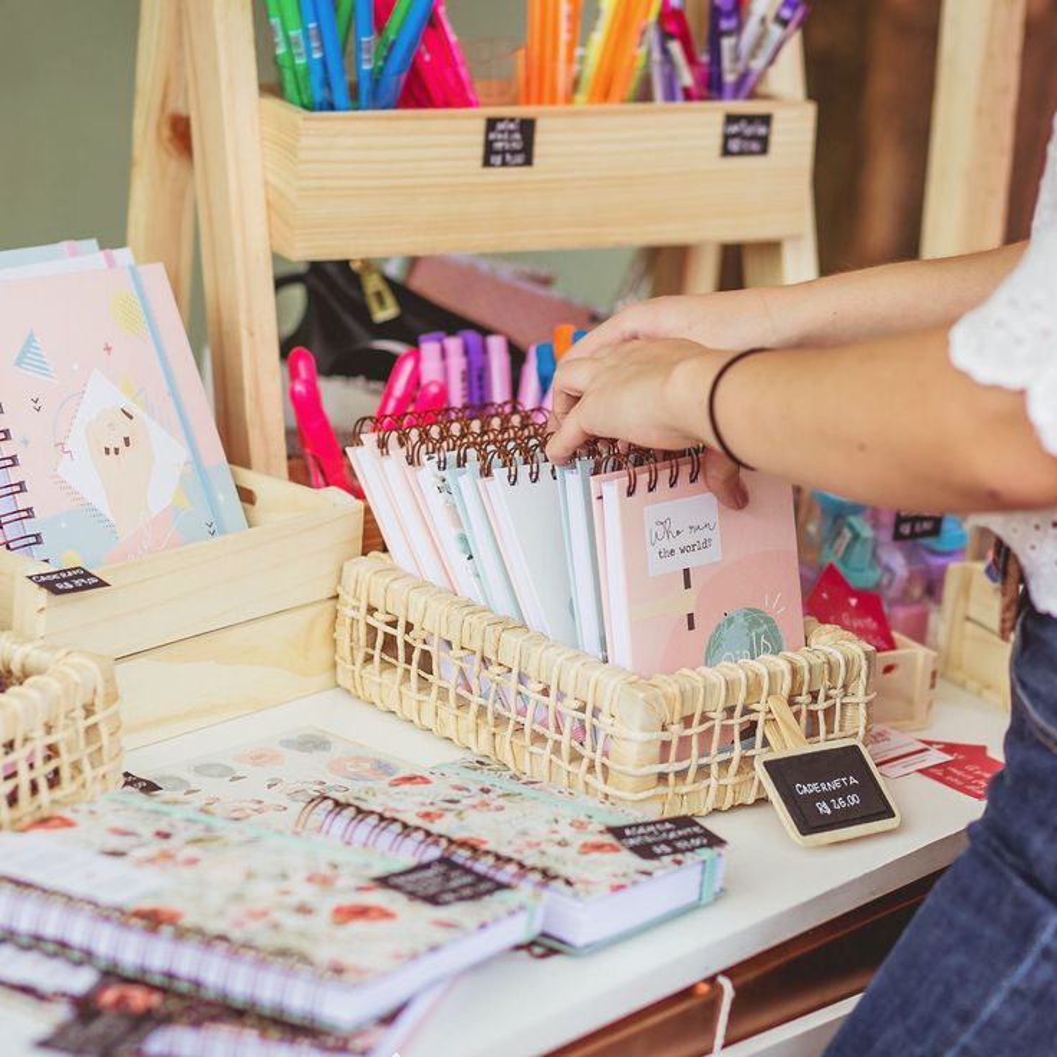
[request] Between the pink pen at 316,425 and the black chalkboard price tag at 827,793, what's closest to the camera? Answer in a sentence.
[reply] Of the two, the pink pen at 316,425 and the black chalkboard price tag at 827,793, the one nearest the camera is the black chalkboard price tag.
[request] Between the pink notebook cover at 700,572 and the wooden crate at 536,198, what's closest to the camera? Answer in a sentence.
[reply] Of the two, the pink notebook cover at 700,572 and the wooden crate at 536,198, the one nearest the camera is the pink notebook cover.
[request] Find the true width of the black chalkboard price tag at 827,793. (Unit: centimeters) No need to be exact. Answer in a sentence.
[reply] The real-world width of the black chalkboard price tag at 827,793 is close to 7 centimeters.
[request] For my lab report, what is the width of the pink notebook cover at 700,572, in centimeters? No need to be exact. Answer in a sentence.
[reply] The span of the pink notebook cover at 700,572 from edge to edge is 10 centimeters.
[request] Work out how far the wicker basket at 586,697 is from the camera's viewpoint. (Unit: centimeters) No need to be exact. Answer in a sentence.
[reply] The depth of the wicker basket at 586,697 is 111 centimeters.
